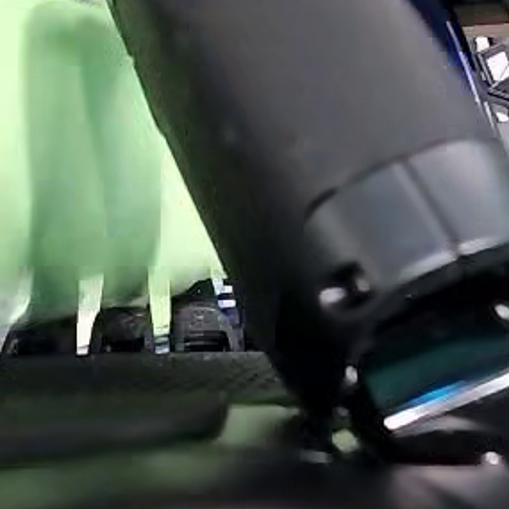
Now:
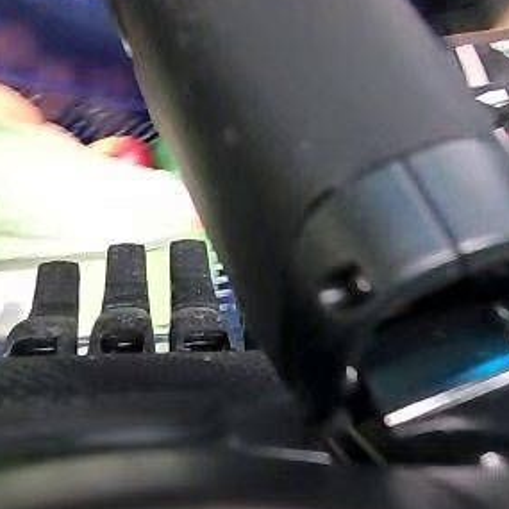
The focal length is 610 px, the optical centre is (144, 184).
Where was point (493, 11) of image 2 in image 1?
out of view
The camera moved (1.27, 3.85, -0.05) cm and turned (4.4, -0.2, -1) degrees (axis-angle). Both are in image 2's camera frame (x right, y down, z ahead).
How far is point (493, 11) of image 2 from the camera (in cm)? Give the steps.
In image 1: out of view, so can't triangulate
Depth by eye ≈ 47.9 cm
